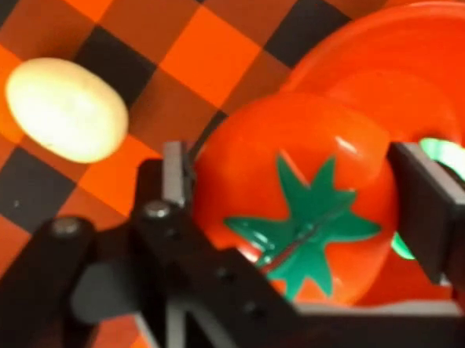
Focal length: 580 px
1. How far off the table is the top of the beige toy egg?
3.8 cm
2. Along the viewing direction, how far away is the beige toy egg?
27.4 cm
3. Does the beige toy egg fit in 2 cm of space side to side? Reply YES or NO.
NO
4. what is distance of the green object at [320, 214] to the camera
14.3 cm
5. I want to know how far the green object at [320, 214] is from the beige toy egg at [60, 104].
16.3 cm
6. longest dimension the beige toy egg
6.2 cm
